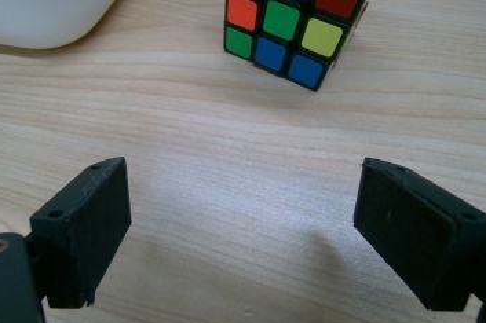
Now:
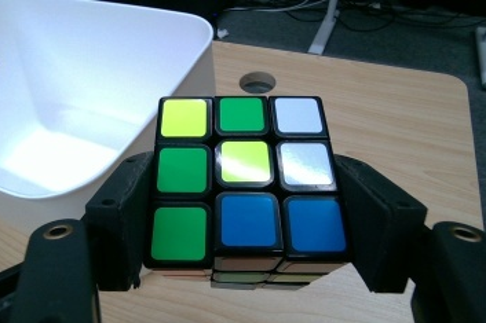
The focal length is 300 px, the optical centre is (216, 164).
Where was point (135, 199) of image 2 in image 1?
on the gripper
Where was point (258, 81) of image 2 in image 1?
out of view
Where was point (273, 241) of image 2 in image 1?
moved
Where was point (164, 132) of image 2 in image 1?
moved
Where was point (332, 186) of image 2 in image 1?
moved
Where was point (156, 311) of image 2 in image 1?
[89, 91]
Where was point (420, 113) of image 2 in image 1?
out of view
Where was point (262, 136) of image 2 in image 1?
moved
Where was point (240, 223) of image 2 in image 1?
moved
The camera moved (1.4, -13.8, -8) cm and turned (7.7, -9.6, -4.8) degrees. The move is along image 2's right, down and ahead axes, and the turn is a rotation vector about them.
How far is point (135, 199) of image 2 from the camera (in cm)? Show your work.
In image 1: it moves with the camera, so can't triangulate
Depth by eye ≈ 7.6 cm
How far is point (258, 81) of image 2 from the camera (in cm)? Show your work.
In image 1: out of view, so can't triangulate
Depth by eye ≈ 42.9 cm
